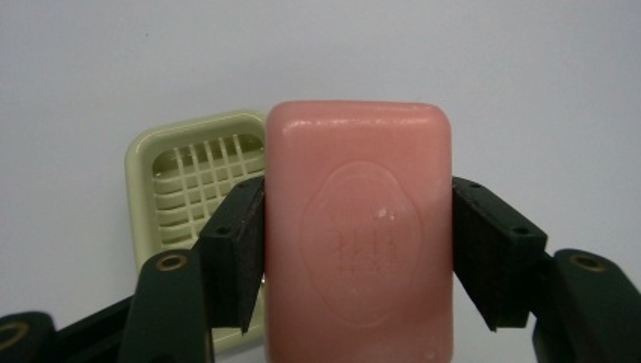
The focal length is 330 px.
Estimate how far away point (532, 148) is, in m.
0.24
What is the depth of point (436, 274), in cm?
8.4
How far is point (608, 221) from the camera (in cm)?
22.7
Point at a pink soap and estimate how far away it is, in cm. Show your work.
Pixel: (359, 168)
Endpoints: (266, 232), (451, 232)
Size in pixels = 451 - 266 = 185 px
Real size ≈ 4.8 cm
Depth = focal length · real size / size in pixels = 330 · 4.8 / 185 = 8.6 cm
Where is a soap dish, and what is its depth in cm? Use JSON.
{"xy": [192, 156], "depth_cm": 19.2}
